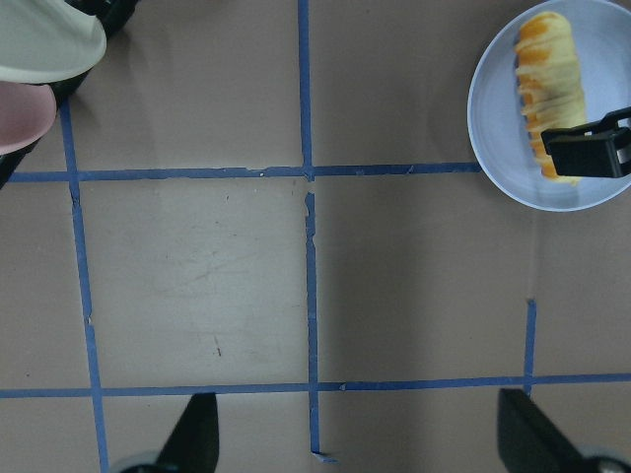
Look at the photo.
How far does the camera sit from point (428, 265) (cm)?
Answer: around 48.8 cm
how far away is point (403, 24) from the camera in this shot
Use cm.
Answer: around 44.5 cm
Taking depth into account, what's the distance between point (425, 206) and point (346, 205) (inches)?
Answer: around 3.2 in
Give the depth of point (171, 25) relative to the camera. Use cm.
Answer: around 44.0 cm
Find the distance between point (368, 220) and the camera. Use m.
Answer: around 0.479 m
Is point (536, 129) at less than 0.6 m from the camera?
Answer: yes
